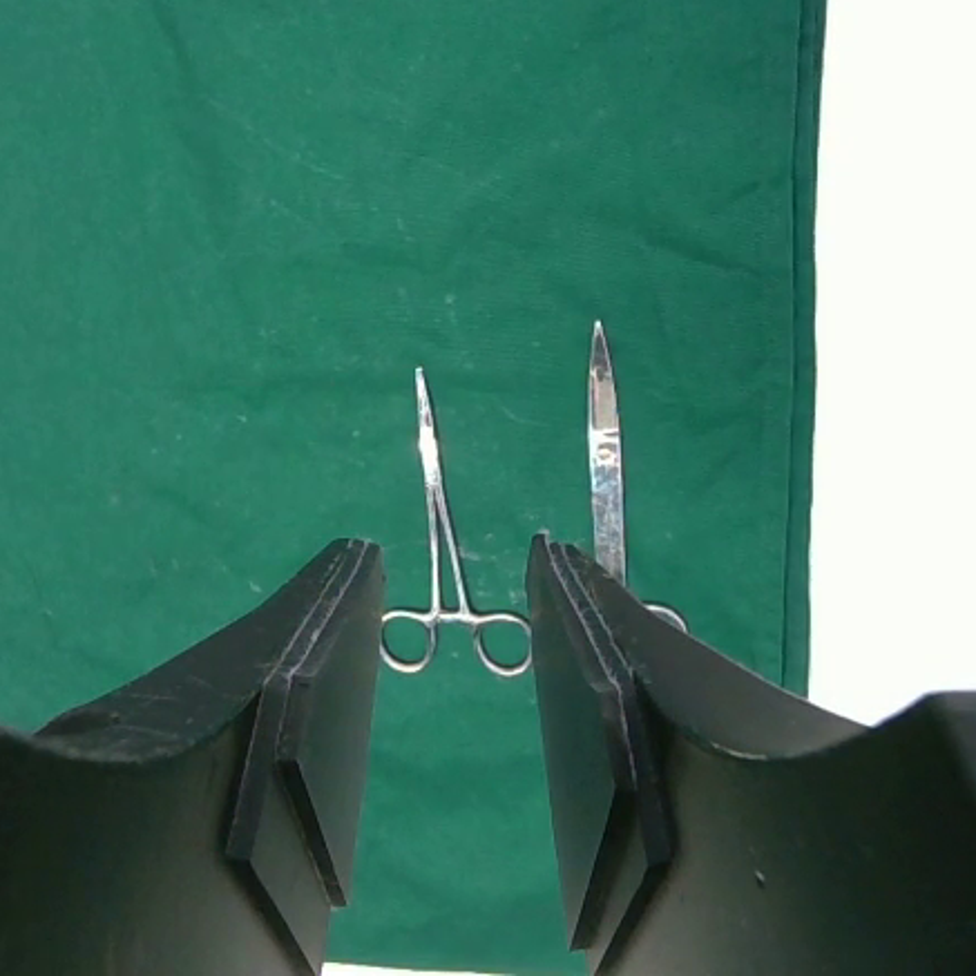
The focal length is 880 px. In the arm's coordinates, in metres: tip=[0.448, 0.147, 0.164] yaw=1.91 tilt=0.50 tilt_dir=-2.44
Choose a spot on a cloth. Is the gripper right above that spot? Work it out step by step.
Cloth: pixel (130, 195)
Where the gripper would land: (535, 316)
Error right in the picture ≈ -0.137 m
Error up in the picture ≈ 0.035 m
Picture right, in the arm's axes = (cos(yaw), sin(yaw)) = (cos(1.91), sin(1.91)) = (-0.333, 0.943)
Picture up, in the arm's axes = (-sin(yaw), cos(yaw)) = (-0.943, -0.333)
Move = error right × picture right + error up × picture up = -0.137 × (-0.333, 0.943) + 0.035 × (-0.943, -0.333) = (0.013, -0.141) m
New position = tip + move = (0.448, 0.147) + (0.013, -0.141) = (0.461, 0.006) m
Distance to move = √(0.013² + (-0.141)²) = 0.142 m
Lined up (within 0.02 m)? 0.142 ≥ 0.02, so no
